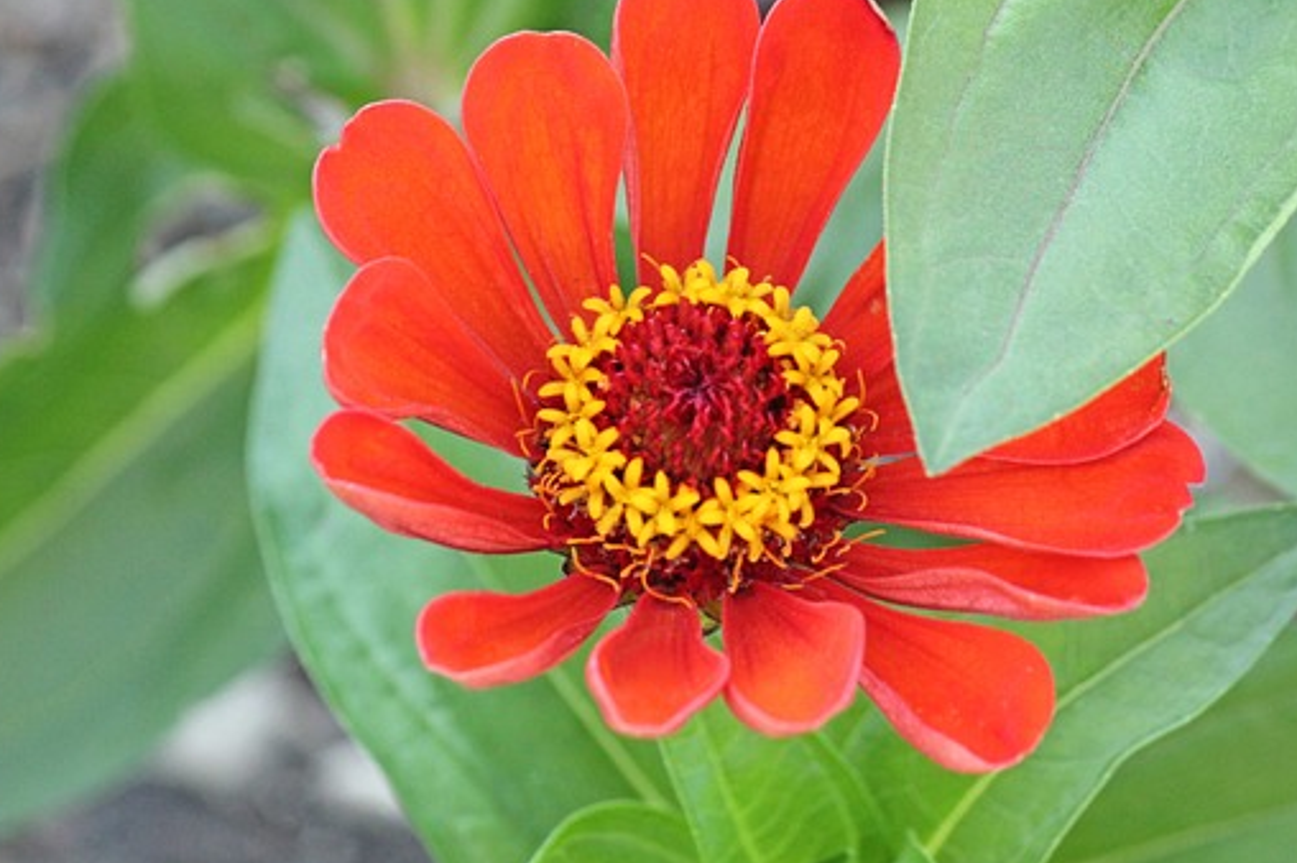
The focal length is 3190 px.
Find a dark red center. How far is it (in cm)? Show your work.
Location: (695, 391)
Opposite edges: (619, 335), (767, 445)
Span in the image = √((767 − 619)² + (445 − 335)²) = 184 px
Physical span ≈ 1.2 cm
Distance from the camera = focal length × physical span ÷ span in the image = 3190 × 1.2 ÷ 184 = 20.8 cm
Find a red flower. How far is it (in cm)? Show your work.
Location: (705, 386)
Opposite edges: (384, 103), (1050, 708)
Span in the image = √((1050 − 384)² + (708 − 103)²) = 900 px
Physical span ≈ 5.8 cm
Distance from the camera = focal length × physical span ÷ span in the image = 3190 × 5.8 ÷ 900 = 20.6 cm
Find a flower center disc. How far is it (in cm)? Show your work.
Location: (698, 437)
Opposite edges: (662, 266), (736, 588)
Span in the image = √((736 − 662)² + (588 − 266)²) = 330 px
Physical span ≈ 2.2 cm
Distance from the camera = focal length × physical span ÷ span in the image = 3190 × 2.2 ÷ 330 = 21.3 cm
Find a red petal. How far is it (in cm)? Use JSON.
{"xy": [680, 98], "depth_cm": 20.8}
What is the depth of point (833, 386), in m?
0.216
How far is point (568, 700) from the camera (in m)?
0.234
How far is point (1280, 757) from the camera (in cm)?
25.9
